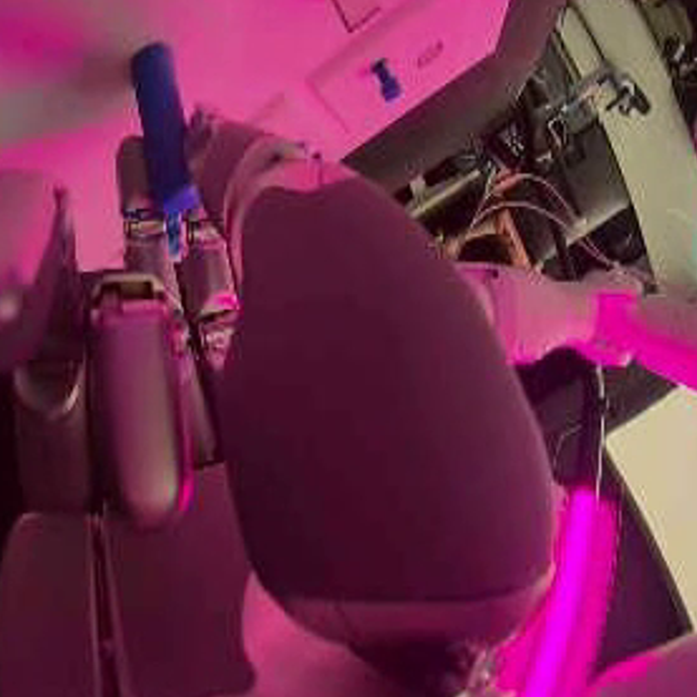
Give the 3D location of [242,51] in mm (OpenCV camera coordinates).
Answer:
(-44, -106, 121)

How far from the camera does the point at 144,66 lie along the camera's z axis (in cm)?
8.5

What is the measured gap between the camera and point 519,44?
28.9 centimetres

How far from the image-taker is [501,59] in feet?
1.001

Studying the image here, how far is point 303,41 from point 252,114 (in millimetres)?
49

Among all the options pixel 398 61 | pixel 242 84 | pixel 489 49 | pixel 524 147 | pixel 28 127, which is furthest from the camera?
pixel 524 147

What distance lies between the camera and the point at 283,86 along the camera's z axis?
162 millimetres

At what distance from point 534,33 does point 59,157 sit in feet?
1.436

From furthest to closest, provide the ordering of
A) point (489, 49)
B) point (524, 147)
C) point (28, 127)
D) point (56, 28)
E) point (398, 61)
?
point (524, 147) > point (489, 49) > point (398, 61) > point (28, 127) > point (56, 28)

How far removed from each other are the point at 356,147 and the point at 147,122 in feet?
0.871

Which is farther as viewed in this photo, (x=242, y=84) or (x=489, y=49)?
(x=489, y=49)

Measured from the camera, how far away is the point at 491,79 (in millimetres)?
346

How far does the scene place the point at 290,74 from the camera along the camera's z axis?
156mm

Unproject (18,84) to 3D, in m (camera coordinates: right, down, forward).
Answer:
(-0.110, -0.067, 0.061)

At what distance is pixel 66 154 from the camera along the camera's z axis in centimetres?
10.4

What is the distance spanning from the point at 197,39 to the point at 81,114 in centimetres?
5.6

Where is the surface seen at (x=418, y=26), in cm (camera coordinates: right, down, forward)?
(5.0, -15.0, 16.4)

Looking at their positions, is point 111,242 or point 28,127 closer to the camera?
point 28,127

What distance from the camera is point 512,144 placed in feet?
1.950

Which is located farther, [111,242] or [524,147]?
[524,147]

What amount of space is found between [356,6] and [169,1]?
0.246 feet

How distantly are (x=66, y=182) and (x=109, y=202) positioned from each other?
1.66 inches

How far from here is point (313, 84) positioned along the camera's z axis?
0.174 meters
